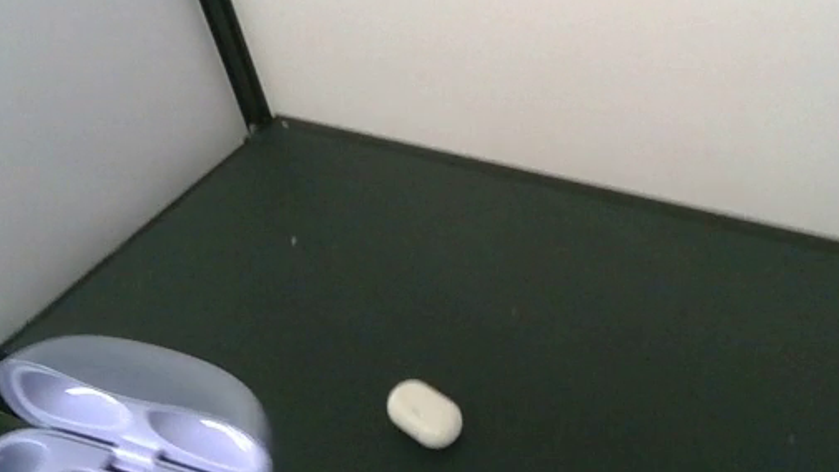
Tip to tip, the small white pill-shaped capsule seen at (x=426, y=413) measures about 6.5 cm.
The small white pill-shaped capsule seen at (x=426, y=413) measures 4.2 cm across.
